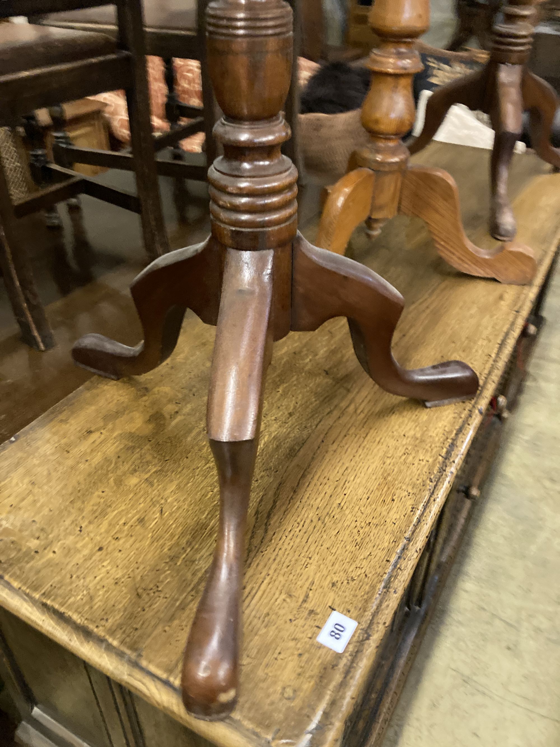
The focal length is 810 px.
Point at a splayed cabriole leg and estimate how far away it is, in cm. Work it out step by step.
Location: (368, 323)
Opposite edges: (293, 255), (461, 399)
Apparent size = √((461 − 293)² + (399 − 255)²) = 221 px
Real size ≈ 18.0 cm
Distance from the camera = focal length × real size / apparent size = 810 × 18.0 / 221 = 66.0 cm
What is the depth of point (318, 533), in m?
0.640
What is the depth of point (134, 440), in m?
0.722
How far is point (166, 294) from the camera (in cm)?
68.0
